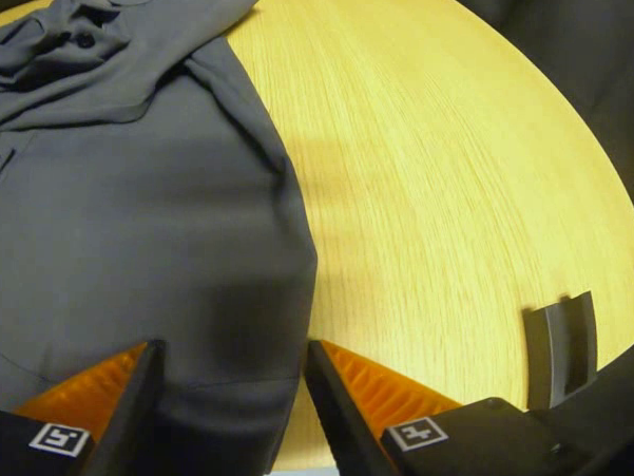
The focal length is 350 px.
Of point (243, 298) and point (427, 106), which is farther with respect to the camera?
point (427, 106)

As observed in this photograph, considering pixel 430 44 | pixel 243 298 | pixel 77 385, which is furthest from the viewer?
pixel 430 44

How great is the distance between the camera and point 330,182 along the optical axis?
0.19 meters

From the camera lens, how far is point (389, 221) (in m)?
0.18

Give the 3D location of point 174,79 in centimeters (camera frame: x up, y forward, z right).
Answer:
(13.9, 21.8, -10.4)

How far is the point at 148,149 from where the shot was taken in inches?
7.35

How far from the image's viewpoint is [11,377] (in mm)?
106

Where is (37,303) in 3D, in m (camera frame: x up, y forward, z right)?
(-0.044, 0.129, -0.140)

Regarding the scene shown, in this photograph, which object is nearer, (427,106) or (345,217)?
(345,217)

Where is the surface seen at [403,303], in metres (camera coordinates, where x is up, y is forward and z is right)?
(-0.037, 0.163, 0.044)

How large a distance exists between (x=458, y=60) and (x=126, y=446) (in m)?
0.41

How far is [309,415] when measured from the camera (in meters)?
0.13

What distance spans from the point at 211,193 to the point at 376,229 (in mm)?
91

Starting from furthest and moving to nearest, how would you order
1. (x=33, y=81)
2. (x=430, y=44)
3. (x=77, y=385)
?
1. (x=430, y=44)
2. (x=33, y=81)
3. (x=77, y=385)

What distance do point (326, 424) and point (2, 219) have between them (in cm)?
22.3

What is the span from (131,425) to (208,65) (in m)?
0.25

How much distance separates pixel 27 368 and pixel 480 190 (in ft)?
0.94

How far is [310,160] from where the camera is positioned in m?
0.20

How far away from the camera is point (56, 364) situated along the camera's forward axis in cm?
11.7

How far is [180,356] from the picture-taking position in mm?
134

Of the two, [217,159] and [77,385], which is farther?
[217,159]

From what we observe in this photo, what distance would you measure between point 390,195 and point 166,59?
0.646ft

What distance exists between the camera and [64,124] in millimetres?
189
